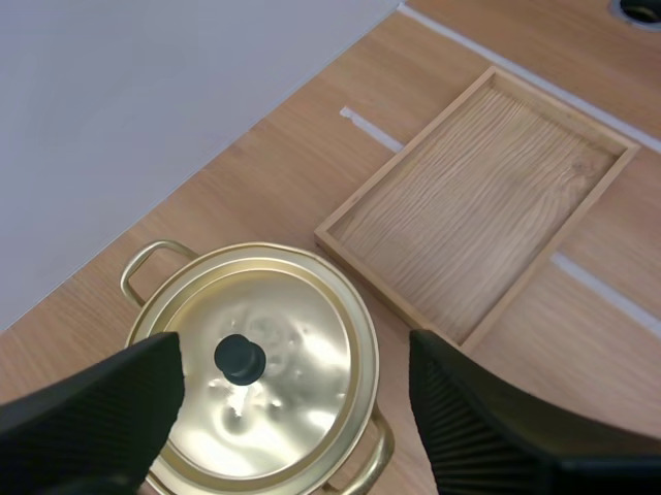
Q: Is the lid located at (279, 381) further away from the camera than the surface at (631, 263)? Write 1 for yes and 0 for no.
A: 0
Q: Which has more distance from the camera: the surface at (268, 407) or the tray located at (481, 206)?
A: The tray located at (481, 206).
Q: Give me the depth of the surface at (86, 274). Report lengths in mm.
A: 372 millimeters.
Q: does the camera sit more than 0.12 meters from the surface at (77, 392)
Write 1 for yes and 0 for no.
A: 0
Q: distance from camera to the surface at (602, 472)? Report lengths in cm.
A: 4.7 centimeters.
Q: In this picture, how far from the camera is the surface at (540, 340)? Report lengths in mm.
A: 320 millimeters.
